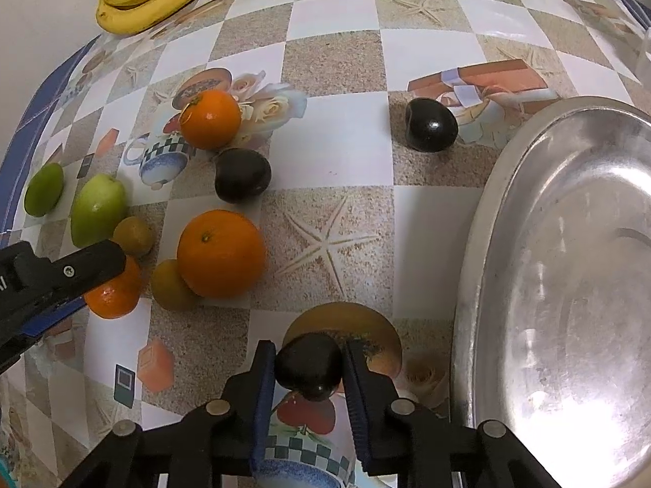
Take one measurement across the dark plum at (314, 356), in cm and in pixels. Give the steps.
Physical size ≈ 2.7 cm
Edge pixels: (296, 392), (327, 333)
Size in pixels = √((327 - 296)² + (392 - 333)²) = 67 px
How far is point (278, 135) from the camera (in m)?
0.162
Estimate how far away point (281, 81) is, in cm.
17.1
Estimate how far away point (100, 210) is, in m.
0.160
